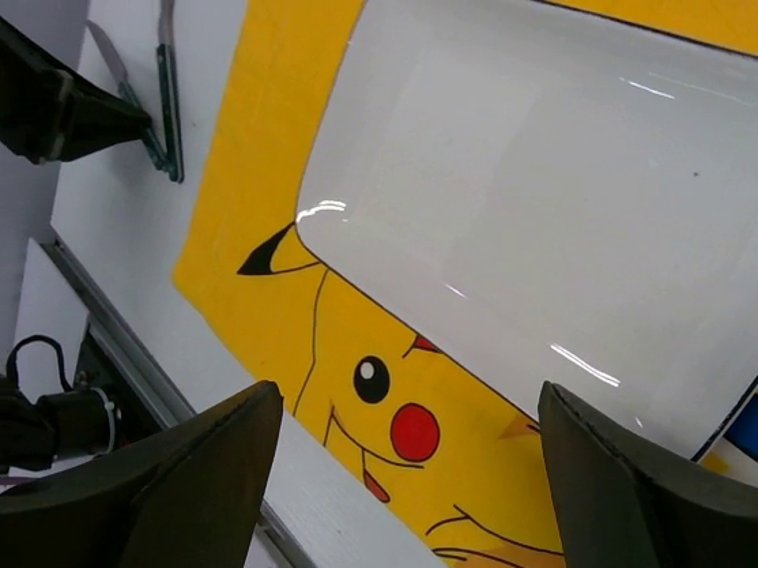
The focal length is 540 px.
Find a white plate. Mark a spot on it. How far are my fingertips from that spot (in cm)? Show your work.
Where the fingertips would meet: pixel (409, 394), depth ≈ 14.9 cm
White plate: pixel (611, 210), depth ≈ 21.4 cm
Ahead = object depth - fingertip depth = 21.4 - 14.9 = 6.5 cm
Right of the fingertips ≈ 7.9 cm
Down from the fingertips ≈ -6.7 cm
Distance = √(ahead² + right² + down²) = √(6.5² + 7.9² + (-6.7)²) = 12.2 cm
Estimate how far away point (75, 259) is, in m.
0.594
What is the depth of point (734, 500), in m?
0.071
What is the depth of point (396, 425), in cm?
31.3
